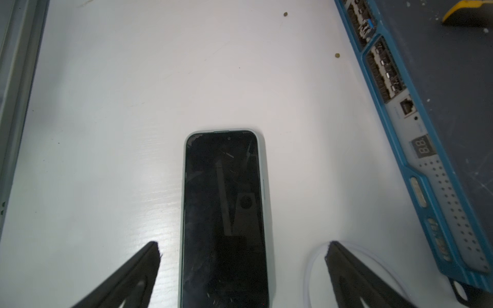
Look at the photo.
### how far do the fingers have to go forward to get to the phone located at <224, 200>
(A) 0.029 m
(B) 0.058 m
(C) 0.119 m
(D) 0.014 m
(B)

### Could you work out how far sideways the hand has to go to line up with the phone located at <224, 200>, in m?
left by 0.017 m

